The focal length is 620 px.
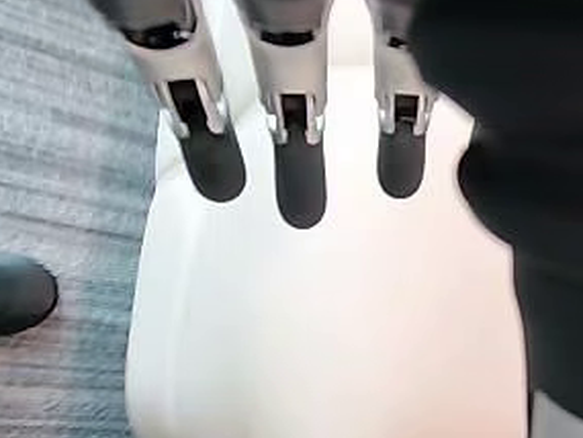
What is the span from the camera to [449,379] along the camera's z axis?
0.240 m

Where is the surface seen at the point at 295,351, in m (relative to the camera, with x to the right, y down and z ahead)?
(0.001, 0.060, 0.281)

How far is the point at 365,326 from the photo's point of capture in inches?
10.21

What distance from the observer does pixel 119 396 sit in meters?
0.598

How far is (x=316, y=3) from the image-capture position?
12.5 cm

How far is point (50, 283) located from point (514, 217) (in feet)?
1.909

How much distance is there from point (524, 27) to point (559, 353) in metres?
0.031

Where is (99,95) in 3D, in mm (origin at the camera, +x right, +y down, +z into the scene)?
(-174, -110, 653)

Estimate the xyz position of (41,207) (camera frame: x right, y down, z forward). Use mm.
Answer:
(-217, -5, 612)

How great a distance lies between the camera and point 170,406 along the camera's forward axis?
40.2 centimetres

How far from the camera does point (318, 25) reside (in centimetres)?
13.6

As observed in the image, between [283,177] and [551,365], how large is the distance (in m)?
0.127

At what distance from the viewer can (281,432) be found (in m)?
0.275

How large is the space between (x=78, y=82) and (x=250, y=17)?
1.820 ft

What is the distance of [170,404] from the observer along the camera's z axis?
0.402 metres

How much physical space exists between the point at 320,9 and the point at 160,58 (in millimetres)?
34

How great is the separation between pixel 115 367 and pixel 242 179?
472mm

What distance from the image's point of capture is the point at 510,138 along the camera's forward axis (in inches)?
2.21
